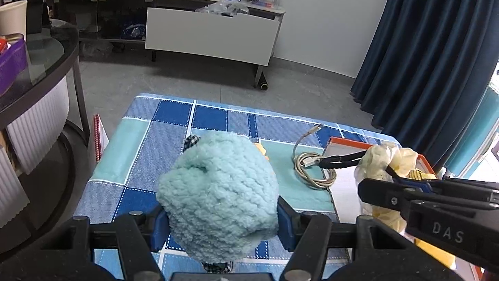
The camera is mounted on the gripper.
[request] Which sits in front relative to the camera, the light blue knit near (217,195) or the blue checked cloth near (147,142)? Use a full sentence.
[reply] Of the two, the light blue knit near (217,195) and the blue checked cloth near (147,142), the one nearest the camera is the light blue knit.
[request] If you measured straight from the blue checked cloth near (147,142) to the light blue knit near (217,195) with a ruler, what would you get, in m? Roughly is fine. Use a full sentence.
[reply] Between the blue checked cloth near (147,142) and the light blue knit near (217,195), the distance is 0.24 meters.
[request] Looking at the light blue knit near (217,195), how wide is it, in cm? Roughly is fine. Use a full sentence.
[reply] The breadth of the light blue knit near (217,195) is about 6 centimeters.
